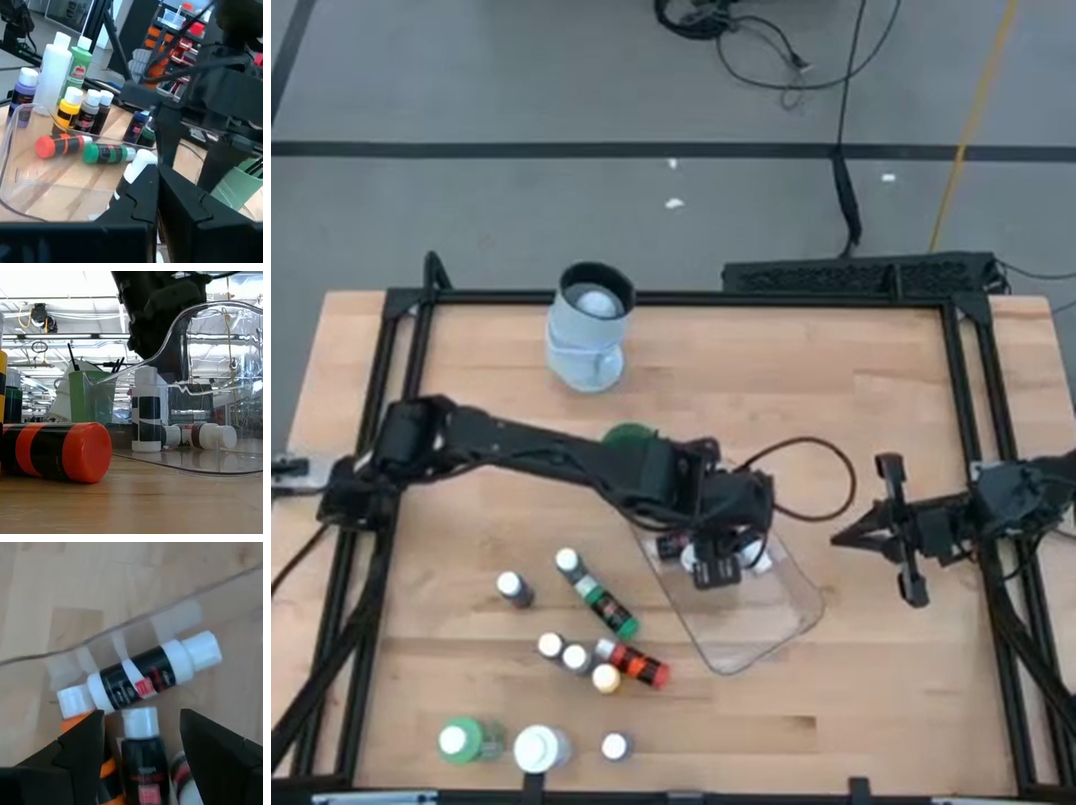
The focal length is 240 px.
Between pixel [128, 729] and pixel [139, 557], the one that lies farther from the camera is pixel [139, 557].
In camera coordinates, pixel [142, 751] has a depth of 15.8 centimetres.
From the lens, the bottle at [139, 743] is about 15.9 centimetres away.
